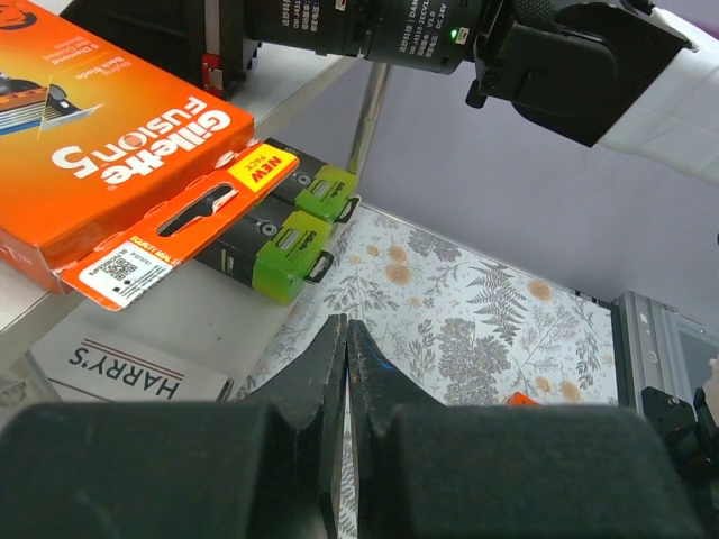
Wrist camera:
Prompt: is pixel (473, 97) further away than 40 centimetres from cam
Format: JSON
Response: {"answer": false}

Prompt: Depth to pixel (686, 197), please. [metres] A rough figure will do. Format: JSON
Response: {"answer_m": 0.61}

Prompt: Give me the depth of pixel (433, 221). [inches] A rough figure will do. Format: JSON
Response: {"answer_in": 30}

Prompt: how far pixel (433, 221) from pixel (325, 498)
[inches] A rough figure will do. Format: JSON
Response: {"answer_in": 29}

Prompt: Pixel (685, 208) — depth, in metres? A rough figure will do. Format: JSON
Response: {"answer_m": 0.62}

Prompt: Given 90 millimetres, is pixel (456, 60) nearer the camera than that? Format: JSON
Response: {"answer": false}

